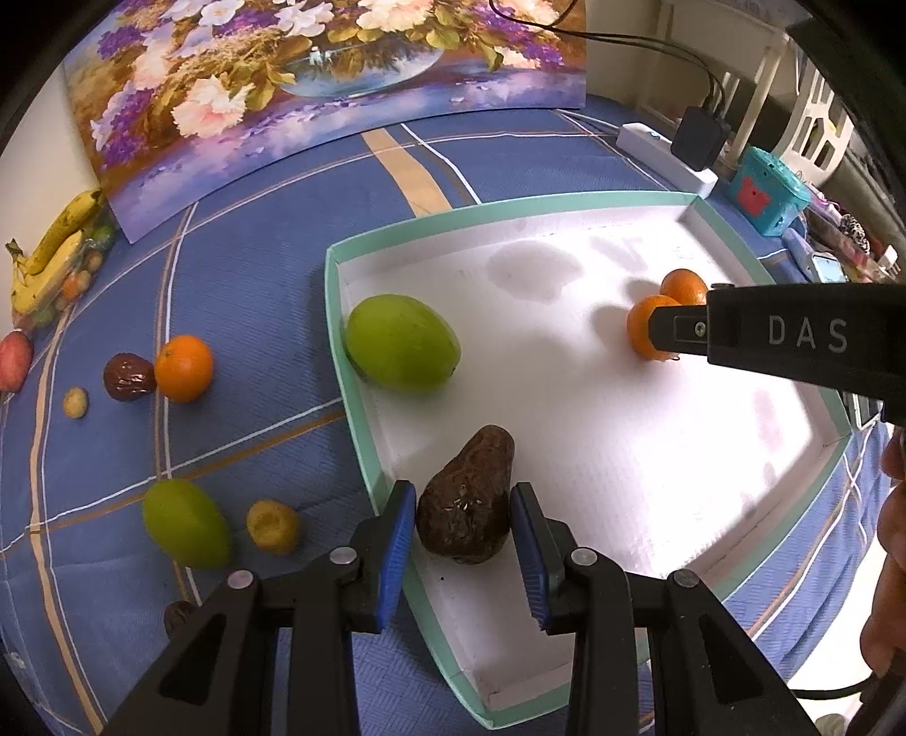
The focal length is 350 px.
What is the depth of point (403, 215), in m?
0.203
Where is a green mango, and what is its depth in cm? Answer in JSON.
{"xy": [402, 342], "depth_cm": 13.2}
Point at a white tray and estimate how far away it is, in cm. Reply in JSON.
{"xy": [351, 362], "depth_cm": 14.3}
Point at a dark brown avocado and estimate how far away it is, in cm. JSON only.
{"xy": [466, 509], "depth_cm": 10.9}
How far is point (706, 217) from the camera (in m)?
0.200
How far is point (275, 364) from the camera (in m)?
0.165
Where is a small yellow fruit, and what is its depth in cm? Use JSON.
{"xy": [273, 525], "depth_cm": 11.7}
